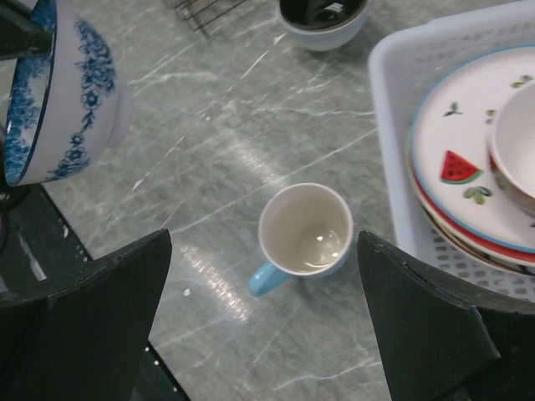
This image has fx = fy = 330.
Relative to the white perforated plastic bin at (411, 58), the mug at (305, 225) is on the left in the image.
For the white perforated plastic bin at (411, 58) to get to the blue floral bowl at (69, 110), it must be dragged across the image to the left.
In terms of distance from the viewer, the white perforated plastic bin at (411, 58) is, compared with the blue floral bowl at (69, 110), farther.
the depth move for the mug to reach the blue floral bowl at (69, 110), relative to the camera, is closer
